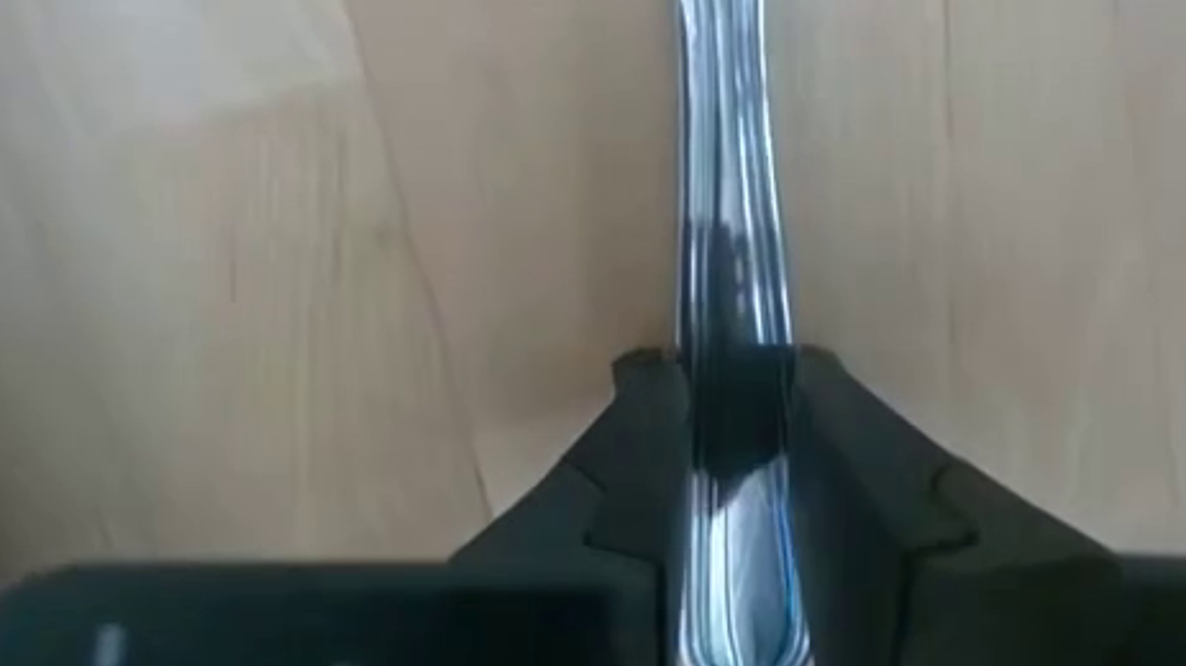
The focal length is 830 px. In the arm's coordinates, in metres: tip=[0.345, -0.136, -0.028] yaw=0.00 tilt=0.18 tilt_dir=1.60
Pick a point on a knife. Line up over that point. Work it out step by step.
Knife: pixel (733, 324)
Going straight down, the gripper lands at: (725, 412)
Gap right in the image ≈ -0.001 m
Gap up in the image ≈ 0.017 m
Image right, in the arm's axes = (cos(yaw), sin(yaw)) = (cos(0.00), sin(0.00)) = (1.000, 0.000)
Image up, in the arm's axes = (-sin(yaw), cos(yaw)) = (0.000, 1.000)
Move = gap right * image right + gap up * image up = -0.001 * (1.000, 0.000) + 0.017 * (0.000, 1.000) = (-0.001, 0.017) m
Target = tip + move = (0.345, -0.136) + (-0.001, 0.017) = (0.344, -0.119) m
Length of the move = sqrt((-0.001)^2 + 0.017^2) = 0.017 m
Lined up before moving (within 0.02 m)? 0.017 < 0.02, so yes
